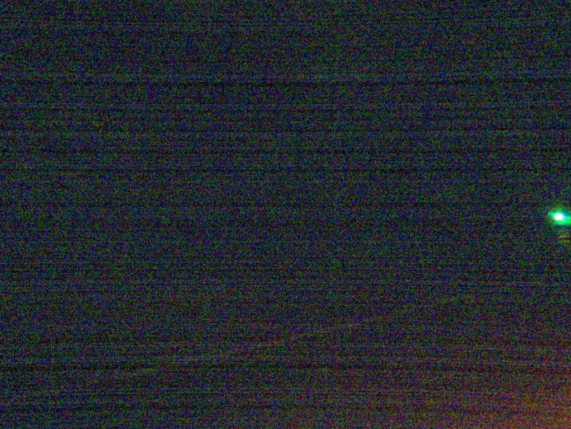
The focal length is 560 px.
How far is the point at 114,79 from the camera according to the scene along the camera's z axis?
927 cm

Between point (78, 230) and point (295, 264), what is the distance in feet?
14.8

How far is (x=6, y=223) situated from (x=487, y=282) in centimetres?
962

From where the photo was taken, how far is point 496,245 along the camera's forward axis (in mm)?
18510

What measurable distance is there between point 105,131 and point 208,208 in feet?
8.21

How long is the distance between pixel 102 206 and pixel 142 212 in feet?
2.91

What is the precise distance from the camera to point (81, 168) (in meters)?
9.69

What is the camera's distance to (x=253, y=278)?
993 centimetres

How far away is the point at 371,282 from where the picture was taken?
33.5ft

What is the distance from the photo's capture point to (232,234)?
1144cm

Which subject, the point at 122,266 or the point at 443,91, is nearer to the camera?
the point at 122,266

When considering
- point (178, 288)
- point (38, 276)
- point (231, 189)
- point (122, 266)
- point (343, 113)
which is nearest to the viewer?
point (38, 276)

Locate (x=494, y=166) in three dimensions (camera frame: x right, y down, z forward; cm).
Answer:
(823, -184, 2277)

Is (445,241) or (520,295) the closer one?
(520,295)

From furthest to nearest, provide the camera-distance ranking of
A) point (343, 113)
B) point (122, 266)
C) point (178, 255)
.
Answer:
point (343, 113) → point (178, 255) → point (122, 266)

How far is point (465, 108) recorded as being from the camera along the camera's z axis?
56.6 feet

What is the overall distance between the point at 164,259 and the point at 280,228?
10.9ft

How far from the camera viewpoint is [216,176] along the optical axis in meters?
11.6

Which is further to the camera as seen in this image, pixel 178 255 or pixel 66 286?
pixel 178 255

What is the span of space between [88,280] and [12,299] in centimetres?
158

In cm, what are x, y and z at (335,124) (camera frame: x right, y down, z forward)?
(118, -209, 1343)

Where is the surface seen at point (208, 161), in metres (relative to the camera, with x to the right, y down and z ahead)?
(-1.67, -1.10, 11.89)

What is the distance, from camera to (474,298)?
9.90m
